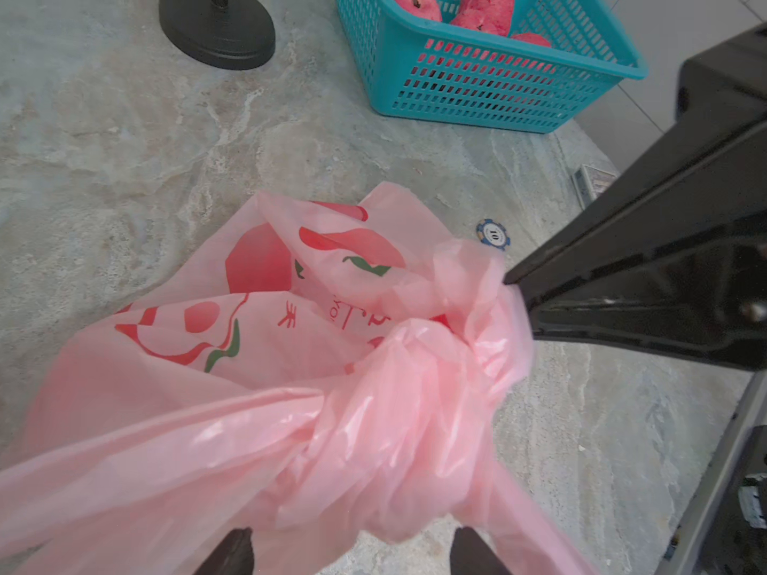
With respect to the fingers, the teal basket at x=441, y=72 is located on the right.
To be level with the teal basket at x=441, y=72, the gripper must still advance 368 mm.
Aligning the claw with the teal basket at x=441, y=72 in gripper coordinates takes 85 mm to the right and 144 mm up.
